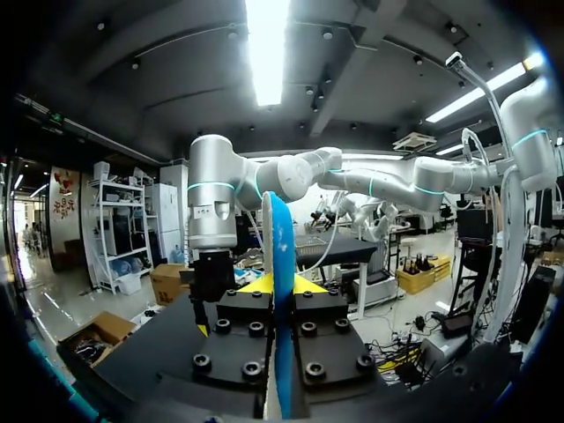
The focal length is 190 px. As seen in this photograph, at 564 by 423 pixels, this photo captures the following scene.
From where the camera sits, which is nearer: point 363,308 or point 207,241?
point 207,241

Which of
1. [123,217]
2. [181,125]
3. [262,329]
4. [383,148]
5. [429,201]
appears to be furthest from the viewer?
[383,148]

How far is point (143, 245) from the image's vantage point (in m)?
2.831

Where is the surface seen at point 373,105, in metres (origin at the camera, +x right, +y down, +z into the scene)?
(2.075, -2.357, 3.504)

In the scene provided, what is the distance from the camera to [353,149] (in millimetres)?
4755

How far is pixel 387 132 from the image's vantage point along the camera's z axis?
15.682 ft

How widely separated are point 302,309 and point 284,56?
3113 mm

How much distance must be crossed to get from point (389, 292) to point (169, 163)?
5.552 meters

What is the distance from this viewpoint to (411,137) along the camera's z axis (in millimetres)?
3707

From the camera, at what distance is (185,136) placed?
14.501 ft

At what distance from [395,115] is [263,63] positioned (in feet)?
13.161

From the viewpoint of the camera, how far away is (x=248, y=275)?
1.449m

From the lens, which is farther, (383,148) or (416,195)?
(383,148)

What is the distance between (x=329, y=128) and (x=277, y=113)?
162.2 cm

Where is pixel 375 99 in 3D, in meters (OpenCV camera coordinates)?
(2.030, -2.376, 3.249)

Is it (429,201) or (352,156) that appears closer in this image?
(429,201)

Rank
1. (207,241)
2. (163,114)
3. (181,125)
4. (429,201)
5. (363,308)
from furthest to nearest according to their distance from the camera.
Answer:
1. (181,125)
2. (163,114)
3. (363,308)
4. (429,201)
5. (207,241)

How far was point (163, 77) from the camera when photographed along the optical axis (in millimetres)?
2037

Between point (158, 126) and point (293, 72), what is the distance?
3365 millimetres

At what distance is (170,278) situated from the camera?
1.449 meters

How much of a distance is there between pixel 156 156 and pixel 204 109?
1761mm

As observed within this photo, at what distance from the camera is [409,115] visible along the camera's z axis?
362.2cm

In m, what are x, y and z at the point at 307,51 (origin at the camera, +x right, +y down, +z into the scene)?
(0.344, -2.296, 2.031)
